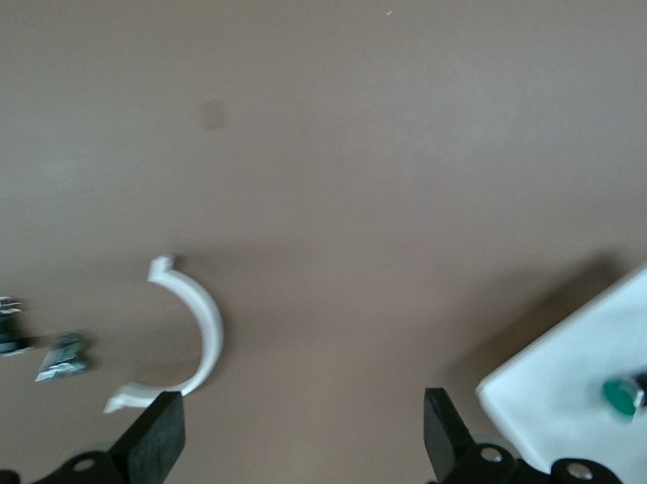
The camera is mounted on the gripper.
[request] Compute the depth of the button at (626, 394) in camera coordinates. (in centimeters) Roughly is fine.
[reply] 44 centimeters or so.
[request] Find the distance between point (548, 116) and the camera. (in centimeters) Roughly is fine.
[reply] 44 centimeters or so.
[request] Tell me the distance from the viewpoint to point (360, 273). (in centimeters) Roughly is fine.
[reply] 47 centimeters, roughly.
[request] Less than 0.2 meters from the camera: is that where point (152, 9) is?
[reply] No
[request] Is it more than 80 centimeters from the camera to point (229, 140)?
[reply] No
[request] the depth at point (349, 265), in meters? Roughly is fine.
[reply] About 0.47 meters from the camera.
